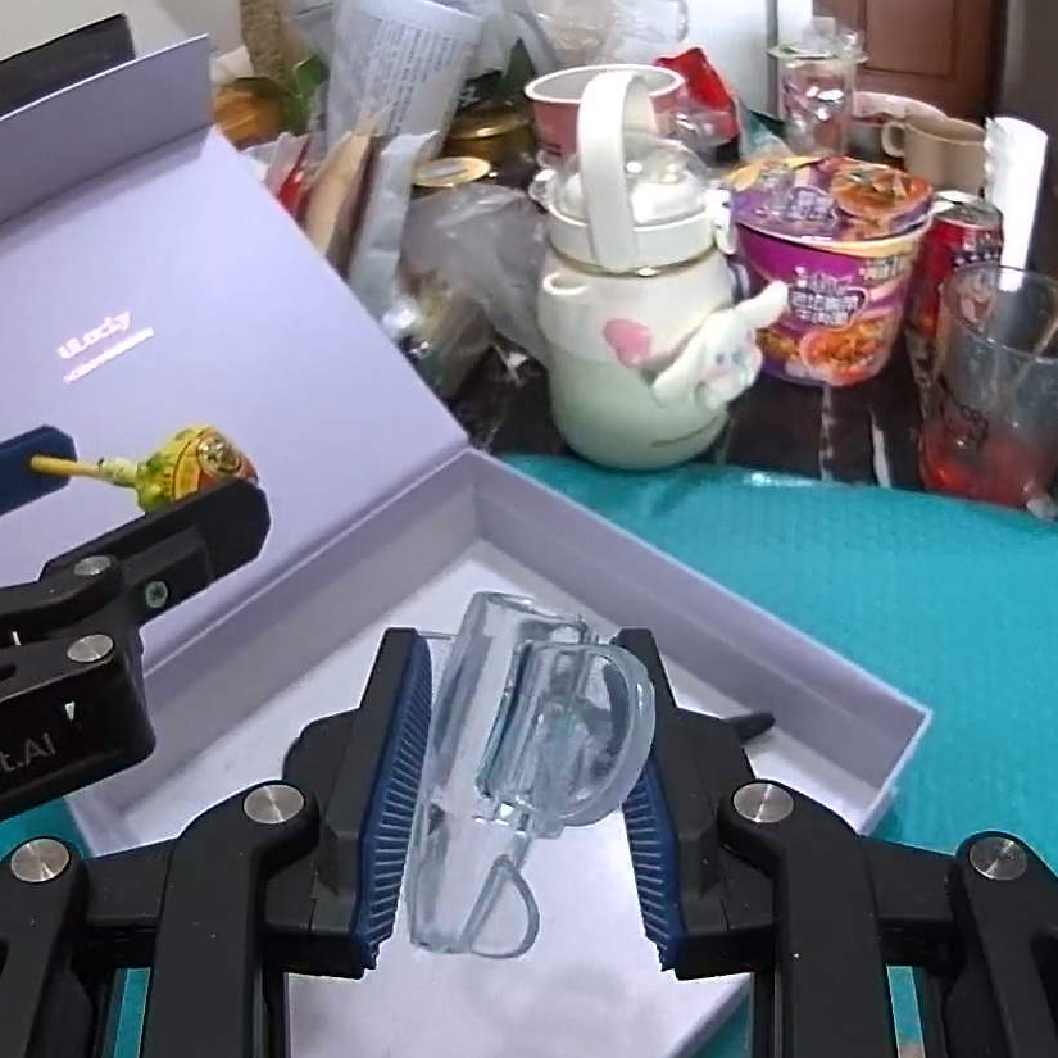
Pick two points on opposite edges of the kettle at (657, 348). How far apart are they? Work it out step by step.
Real size ≈ 16.1 cm
Edge pixels: (647, 468), (676, 142)
Size in the image = sqrt((676 - 647)^2 + (468 - 142)^2) = 327 px
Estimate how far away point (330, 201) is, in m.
0.42
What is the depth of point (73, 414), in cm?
28.9
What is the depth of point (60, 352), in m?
0.30
